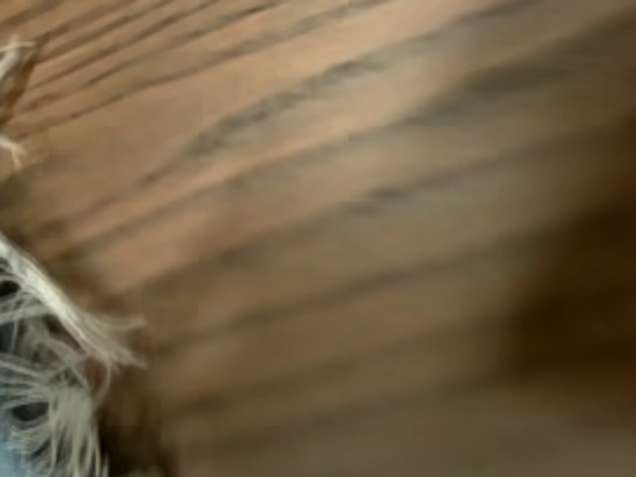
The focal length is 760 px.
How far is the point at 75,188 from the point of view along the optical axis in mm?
129

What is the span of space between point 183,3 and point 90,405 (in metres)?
0.07

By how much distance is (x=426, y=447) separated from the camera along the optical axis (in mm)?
124

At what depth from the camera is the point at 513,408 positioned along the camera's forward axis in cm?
12.0

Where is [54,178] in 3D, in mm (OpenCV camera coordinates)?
(-47, -11, 129)

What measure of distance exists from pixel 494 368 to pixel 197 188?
54mm

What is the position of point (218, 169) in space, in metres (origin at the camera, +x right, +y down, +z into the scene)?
(-0.016, -0.011, 0.122)

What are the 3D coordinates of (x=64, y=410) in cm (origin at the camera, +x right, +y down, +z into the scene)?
(-4.8, 3.3, 13.9)

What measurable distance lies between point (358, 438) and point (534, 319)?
0.03 metres

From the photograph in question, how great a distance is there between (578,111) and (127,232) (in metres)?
0.07

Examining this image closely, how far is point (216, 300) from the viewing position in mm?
127

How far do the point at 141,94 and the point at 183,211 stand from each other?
21 millimetres

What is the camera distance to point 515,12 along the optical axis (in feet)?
0.36

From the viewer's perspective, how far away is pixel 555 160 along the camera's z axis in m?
0.11

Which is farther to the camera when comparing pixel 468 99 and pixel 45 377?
pixel 45 377

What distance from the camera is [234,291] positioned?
0.13m

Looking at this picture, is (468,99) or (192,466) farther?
(192,466)

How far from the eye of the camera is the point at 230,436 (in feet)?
0.43

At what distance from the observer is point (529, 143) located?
11.2cm

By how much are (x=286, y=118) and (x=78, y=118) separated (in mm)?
37
